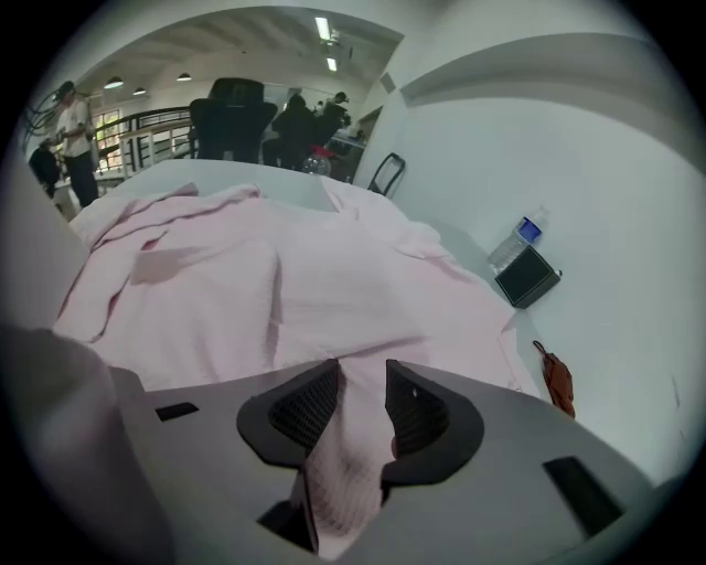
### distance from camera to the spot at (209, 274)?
11 centimeters

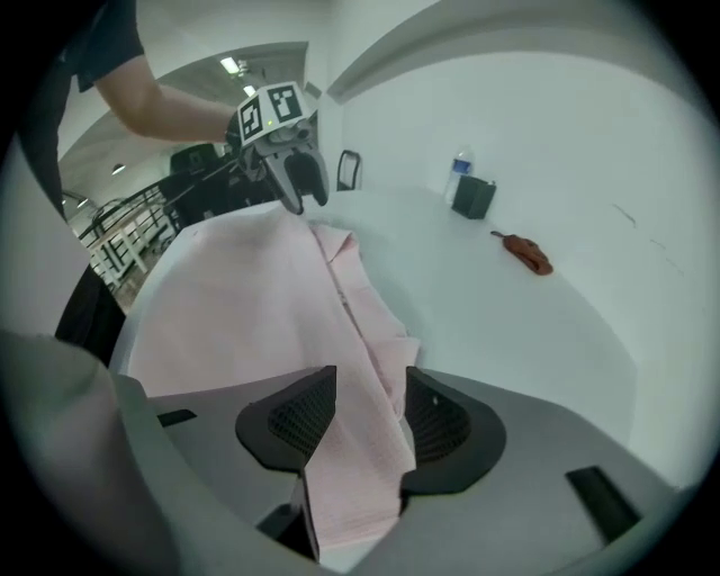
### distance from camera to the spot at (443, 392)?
6 centimeters

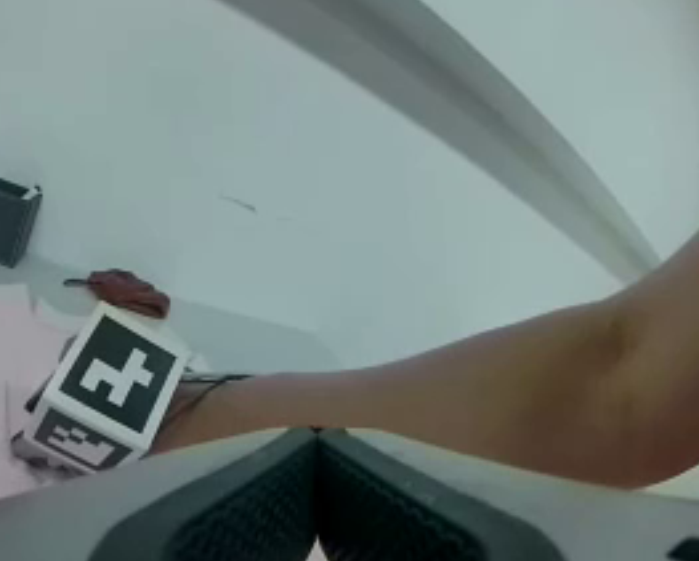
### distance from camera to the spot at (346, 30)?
74 centimeters

